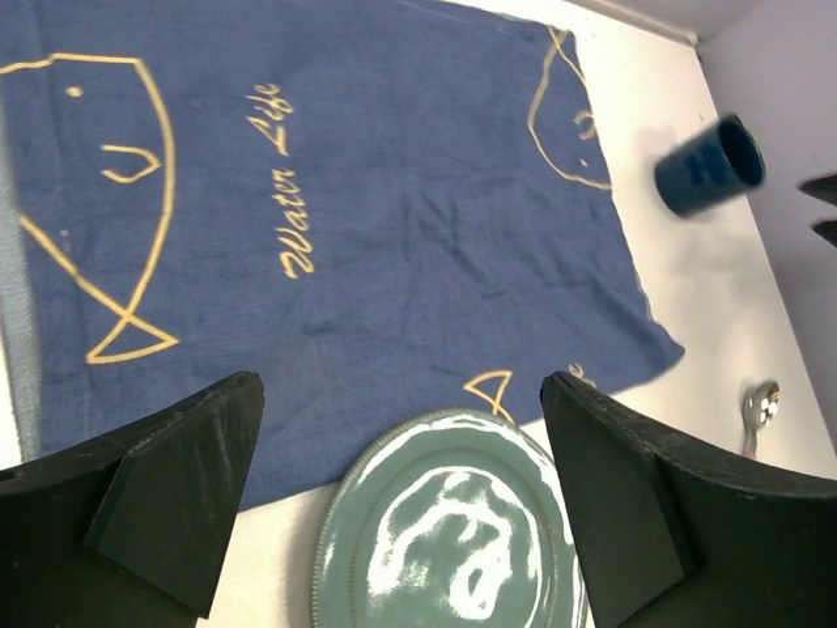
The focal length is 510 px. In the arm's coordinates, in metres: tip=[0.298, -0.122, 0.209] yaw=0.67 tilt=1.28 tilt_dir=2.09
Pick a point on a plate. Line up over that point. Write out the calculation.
Plate: at (446, 533)
Where the gripper would land: (264, 446)
Offset right in the picture ~ 0.131 m
Offset up in the picture ~ -0.050 m
Picture right, in the arm's axes = (cos(yaw), sin(yaw)) = (cos(0.67), sin(0.67)) = (0.784, 0.621)
Picture up, in the arm's axes = (-sin(yaw), cos(yaw)) = (-0.621, 0.784)
Move = offset right * picture right + offset up * picture up = 0.131 * (0.784, 0.621) + (-0.050) * (-0.621, 0.784) = (0.134, 0.042) m
New position = tip + move = (0.298, -0.122) + (0.134, 0.042) = (0.432, -0.080) m
Distance to move = sqrt(0.134**2 + 0.042**2) = 0.140 m
Lined up to begin with (within 0.02 m)? 0.140 >= 0.02, so no
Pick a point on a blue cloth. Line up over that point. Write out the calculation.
Blue cloth: at (309, 195)
Where the gripper would land: (264, 446)
Offset right in the picture ~ 0.010 m
Offset up in the picture ~ 0.173 m
Picture right, in the arm's axes = (cos(yaw), sin(yaw)) = (cos(0.67), sin(0.67)) = (0.784, 0.621)
Picture up, in the arm's axes = (-sin(yaw), cos(yaw)) = (-0.621, 0.784)
Move = offset right * picture right + offset up * picture up = 0.010 * (0.784, 0.621) + 0.173 * (-0.621, 0.784) = (-0.100, 0.142) m
New position = tip + move = (0.298, -0.122) + (-0.100, 0.142) = (0.198, 0.020) m
Distance to move = sqrt((-0.100)**2 + 0.142**2) = 0.174 m
Lined up to begin with (within 0.02 m)? 0.174 >= 0.02, so no
